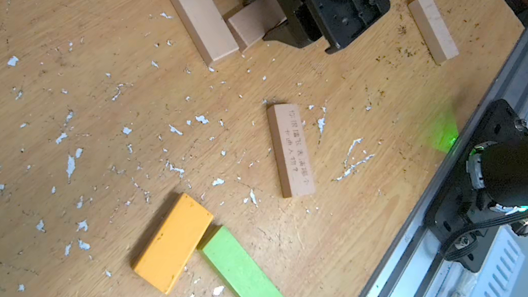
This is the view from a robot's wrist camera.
What's the grasp width for the yellow block at pixel (159, 265) in centimeters? A rough figure will do. 3 centimetres
